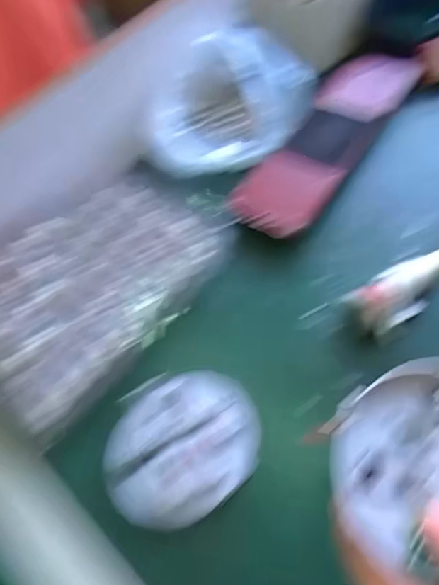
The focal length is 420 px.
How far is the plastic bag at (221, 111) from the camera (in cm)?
49.5
